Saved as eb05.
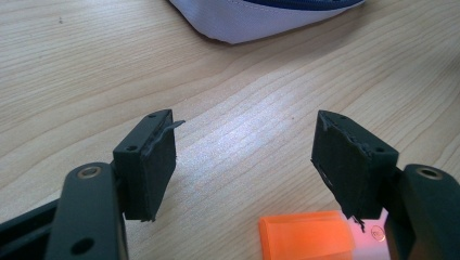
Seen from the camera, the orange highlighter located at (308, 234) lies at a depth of 10.8 centimeters.
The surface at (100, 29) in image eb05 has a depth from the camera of 16.2 centimeters.
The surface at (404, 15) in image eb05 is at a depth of 25.3 centimeters.
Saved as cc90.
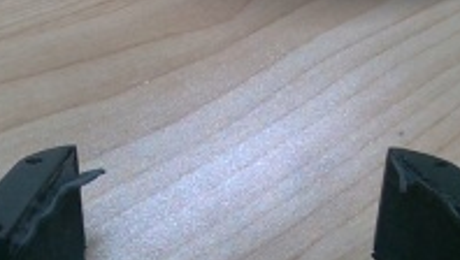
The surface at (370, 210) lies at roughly 12.8 centimeters from the camera.
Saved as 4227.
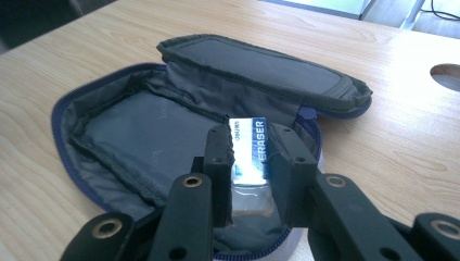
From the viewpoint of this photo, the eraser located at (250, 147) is 9.7 centimeters away.
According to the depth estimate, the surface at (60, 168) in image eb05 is 11.5 centimeters from the camera.
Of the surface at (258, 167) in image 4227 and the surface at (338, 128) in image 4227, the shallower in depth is the surface at (258, 167) in image 4227.
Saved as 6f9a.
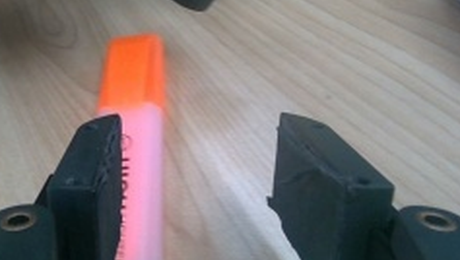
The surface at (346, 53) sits 17.6 centimeters from the camera.
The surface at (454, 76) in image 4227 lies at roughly 26.5 centimeters from the camera.
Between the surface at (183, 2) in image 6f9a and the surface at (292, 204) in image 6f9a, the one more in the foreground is the surface at (292, 204) in image 6f9a.
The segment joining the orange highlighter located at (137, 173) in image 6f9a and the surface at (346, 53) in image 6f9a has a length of 9.8 centimeters.
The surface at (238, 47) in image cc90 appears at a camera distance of 14.7 centimeters.
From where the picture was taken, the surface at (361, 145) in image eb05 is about 7.5 centimeters away.
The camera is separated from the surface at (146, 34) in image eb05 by 16.8 centimeters.
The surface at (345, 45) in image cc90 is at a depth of 15.7 centimeters.
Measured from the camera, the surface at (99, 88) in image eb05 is 14.0 centimeters away.
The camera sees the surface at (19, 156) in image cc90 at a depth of 11.4 centimeters.
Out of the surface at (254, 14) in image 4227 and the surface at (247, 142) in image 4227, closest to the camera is the surface at (247, 142) in image 4227.
